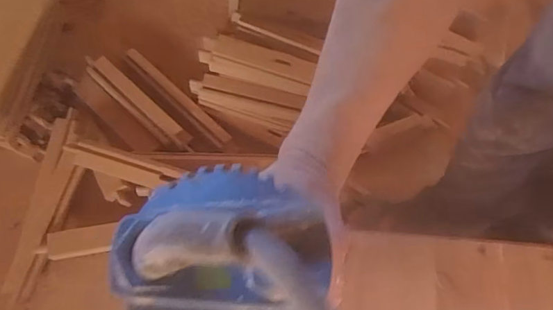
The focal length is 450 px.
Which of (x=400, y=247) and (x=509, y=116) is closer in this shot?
(x=400, y=247)

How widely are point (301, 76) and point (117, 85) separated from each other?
0.41 meters

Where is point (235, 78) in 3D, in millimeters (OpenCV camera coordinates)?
(-87, -167, 983)

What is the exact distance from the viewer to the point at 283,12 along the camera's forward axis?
3.996 ft

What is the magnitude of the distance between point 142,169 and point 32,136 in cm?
30.3

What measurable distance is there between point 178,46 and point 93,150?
1.321ft

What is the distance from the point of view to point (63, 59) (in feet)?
3.75

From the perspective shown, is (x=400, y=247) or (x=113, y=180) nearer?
(x=400, y=247)

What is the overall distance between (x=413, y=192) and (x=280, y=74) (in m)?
0.42

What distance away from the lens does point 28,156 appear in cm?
104.2

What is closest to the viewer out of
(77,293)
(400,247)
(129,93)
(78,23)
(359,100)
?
(359,100)

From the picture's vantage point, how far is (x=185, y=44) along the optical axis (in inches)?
47.30

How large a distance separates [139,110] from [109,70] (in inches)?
4.67

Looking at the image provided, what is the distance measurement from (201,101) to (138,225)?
898 millimetres

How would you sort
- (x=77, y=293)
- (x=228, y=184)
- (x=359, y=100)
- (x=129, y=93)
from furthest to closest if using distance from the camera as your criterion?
(x=129, y=93), (x=77, y=293), (x=359, y=100), (x=228, y=184)

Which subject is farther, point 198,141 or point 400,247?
point 198,141

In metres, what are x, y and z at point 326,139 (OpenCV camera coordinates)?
(0.035, -0.011, 0.314)

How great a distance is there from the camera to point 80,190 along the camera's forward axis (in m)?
0.98

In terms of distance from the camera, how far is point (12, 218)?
1.05m

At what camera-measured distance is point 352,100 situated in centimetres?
31.5

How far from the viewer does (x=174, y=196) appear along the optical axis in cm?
16.3

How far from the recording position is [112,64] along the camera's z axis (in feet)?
3.40

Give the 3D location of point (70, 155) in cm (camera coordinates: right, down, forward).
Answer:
(-41.8, 0.0, 93.4)
